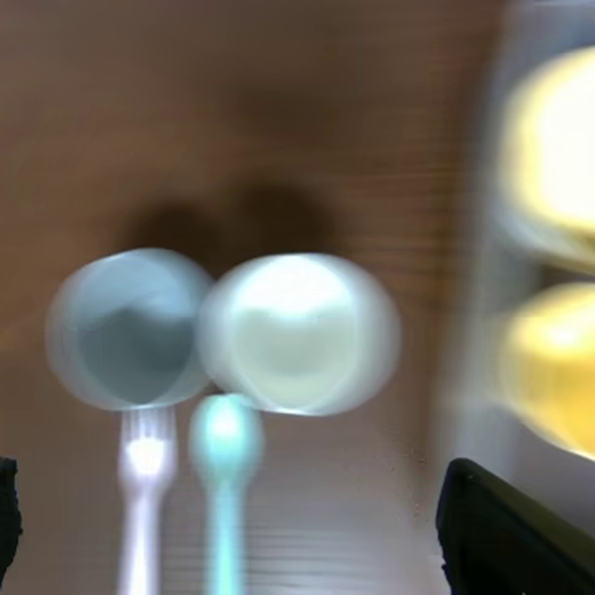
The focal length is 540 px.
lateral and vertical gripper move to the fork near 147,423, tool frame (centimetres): left 4; down 15
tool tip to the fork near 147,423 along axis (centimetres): 20
